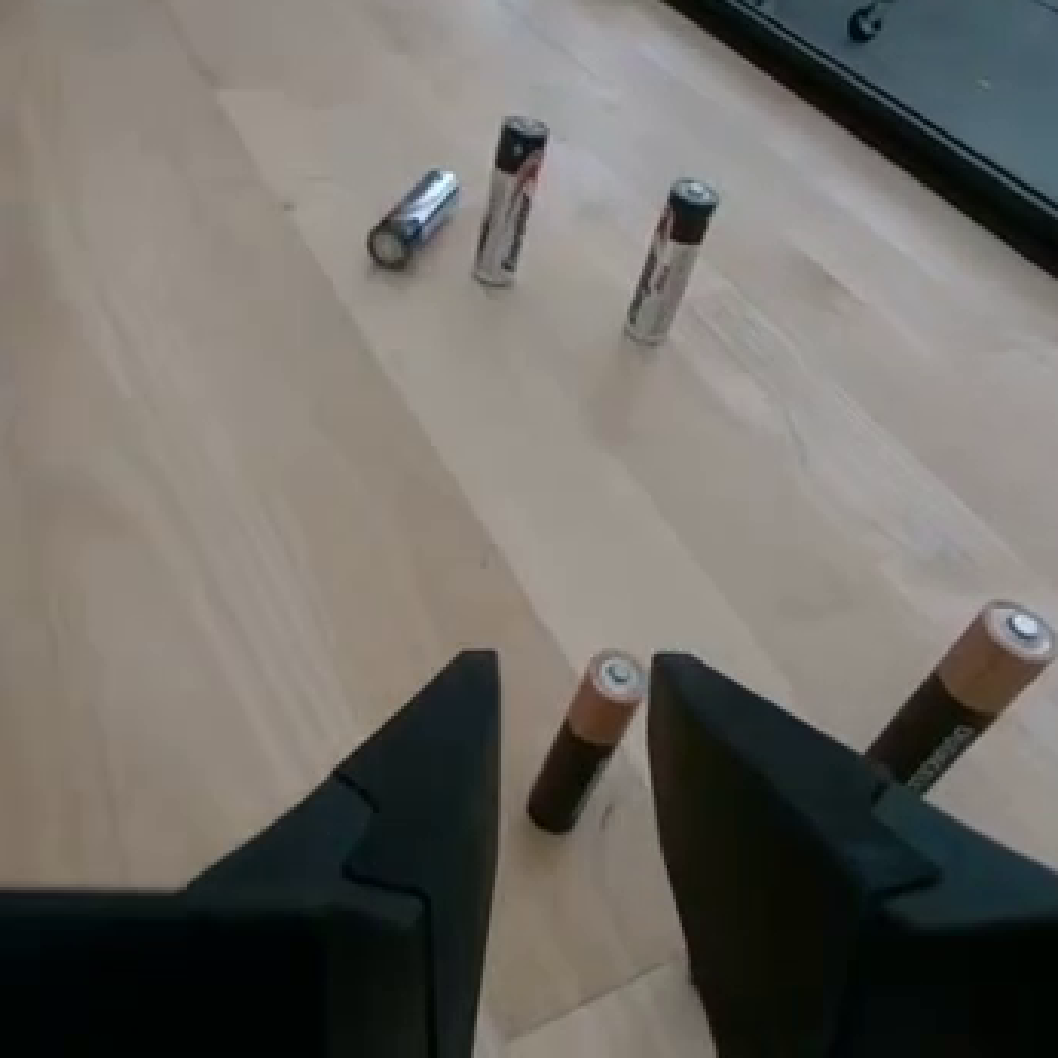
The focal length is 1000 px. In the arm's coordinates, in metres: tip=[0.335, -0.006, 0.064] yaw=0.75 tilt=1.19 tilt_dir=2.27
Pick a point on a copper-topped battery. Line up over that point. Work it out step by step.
Copper-topped battery: pixel (579, 741)
Going straight down, the gripper lands at: (492, 969)
Gap right in the image ≈ 0.010 m
Gap up in the image ≈ 0.026 m
Image right, in the arm's axes = (cos(yaw), sin(yaw)) = (cos(0.75), sin(0.75)) = (0.732, 0.682)
Image up, in the arm's axes = (-sin(yaw), cos(yaw)) = (-0.682, 0.732)
Move = gap right × image right + gap up × image up = 0.010 × (0.732, 0.682) + 0.026 × (-0.682, 0.732) = (-0.010, 0.026) m
Goal = tip + move = (0.335, -0.006) + (-0.010, 0.026) = (0.325, 0.020) m
Length of the move = √((-0.010)² + 0.026²) = 0.028 m
Lined up to begin with (within 0.02 m)? 0.028 ≥ 0.02, so no
